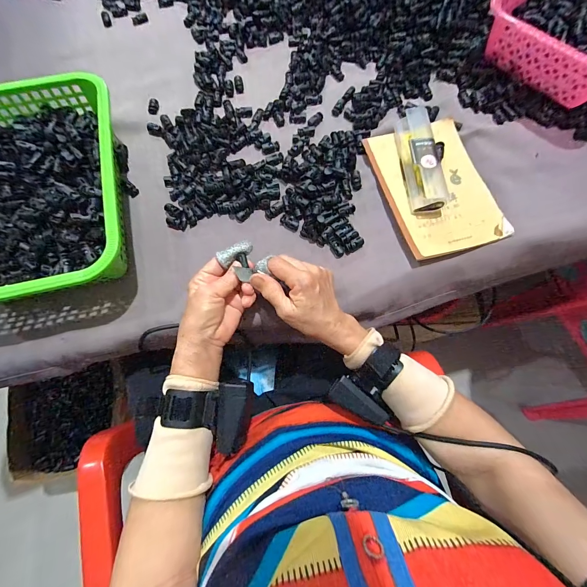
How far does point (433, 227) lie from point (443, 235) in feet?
0.058

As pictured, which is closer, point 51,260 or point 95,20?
point 51,260

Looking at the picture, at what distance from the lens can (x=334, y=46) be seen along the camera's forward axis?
19.87 inches

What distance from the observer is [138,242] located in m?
0.401

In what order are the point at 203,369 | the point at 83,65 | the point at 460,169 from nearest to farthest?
the point at 203,369, the point at 460,169, the point at 83,65

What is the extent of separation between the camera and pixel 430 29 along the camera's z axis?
18.59 inches

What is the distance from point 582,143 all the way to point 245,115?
0.524 metres

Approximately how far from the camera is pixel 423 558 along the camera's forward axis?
0.185 metres

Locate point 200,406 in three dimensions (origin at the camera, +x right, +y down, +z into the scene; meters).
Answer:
(-0.096, 0.117, 0.301)

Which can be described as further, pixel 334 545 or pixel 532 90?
pixel 532 90

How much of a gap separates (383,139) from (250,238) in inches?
10.08

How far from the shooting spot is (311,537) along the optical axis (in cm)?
20.6

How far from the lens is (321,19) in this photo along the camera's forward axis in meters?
0.508

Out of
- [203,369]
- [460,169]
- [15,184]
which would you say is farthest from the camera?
[460,169]

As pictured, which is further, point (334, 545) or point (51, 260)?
point (51, 260)

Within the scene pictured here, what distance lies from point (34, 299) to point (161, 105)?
1.132ft

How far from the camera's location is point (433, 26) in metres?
0.471

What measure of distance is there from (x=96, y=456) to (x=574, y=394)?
3.307 ft

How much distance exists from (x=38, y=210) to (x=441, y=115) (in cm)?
58.2

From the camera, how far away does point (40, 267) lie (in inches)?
13.07

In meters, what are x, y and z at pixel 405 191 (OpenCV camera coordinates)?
(0.160, -0.146, 0.417)

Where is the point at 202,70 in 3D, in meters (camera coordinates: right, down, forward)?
(-0.153, -0.374, 0.486)

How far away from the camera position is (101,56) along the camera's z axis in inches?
20.31
